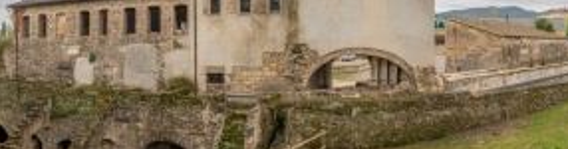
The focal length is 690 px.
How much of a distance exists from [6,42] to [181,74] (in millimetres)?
12210

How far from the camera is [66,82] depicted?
2640cm

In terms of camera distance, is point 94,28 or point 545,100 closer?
point 545,100

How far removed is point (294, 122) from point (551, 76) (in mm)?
18988

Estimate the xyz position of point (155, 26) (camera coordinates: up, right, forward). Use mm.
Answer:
(1832, -4941, 26055)

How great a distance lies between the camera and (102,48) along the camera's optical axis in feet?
90.2

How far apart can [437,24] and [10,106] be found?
2181cm

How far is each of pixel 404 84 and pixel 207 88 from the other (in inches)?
273

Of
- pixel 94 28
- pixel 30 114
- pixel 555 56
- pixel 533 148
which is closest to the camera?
pixel 533 148

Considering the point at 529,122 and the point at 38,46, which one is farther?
the point at 38,46

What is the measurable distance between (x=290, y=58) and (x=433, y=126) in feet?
18.6

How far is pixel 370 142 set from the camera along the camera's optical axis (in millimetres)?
19131

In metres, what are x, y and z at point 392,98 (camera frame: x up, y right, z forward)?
(-0.65, 2.96, 19.57)

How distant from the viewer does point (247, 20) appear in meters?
24.0

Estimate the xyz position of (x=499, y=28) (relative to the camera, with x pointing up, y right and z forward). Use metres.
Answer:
(2.29, 10.51, 35.14)

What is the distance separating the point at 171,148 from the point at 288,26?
581 cm

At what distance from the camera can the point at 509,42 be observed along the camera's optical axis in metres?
34.0

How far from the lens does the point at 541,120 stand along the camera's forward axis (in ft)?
69.6

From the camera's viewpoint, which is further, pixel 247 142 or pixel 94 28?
pixel 94 28

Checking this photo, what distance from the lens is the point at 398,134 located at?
1946 cm

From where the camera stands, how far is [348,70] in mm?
52858

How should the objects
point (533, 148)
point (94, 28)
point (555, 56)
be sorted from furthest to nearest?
point (555, 56) → point (94, 28) → point (533, 148)

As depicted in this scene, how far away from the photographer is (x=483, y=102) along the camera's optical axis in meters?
21.1
